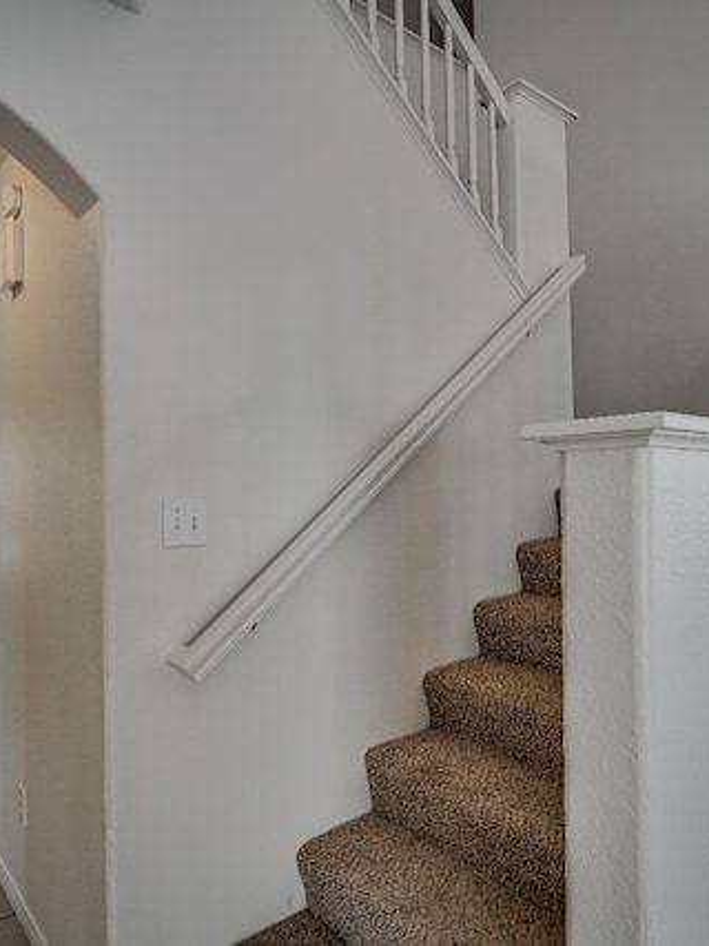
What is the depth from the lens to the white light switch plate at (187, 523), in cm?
152.4
